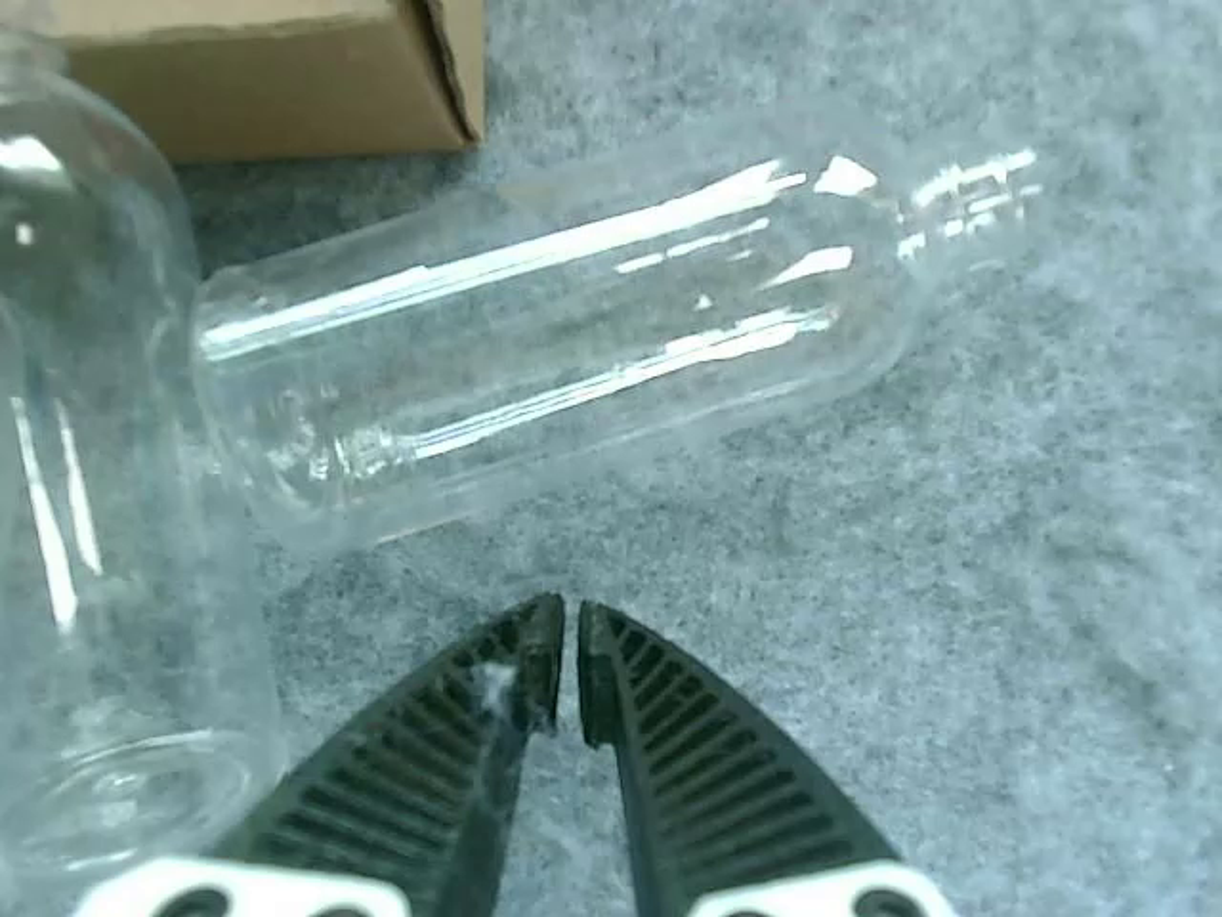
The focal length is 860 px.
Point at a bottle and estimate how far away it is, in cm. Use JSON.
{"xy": [405, 373], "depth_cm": 14.3}
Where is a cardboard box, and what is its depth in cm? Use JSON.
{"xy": [222, 77], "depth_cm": 11.8}
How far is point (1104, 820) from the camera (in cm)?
12.9
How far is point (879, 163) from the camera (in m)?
0.144
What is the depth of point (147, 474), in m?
0.142
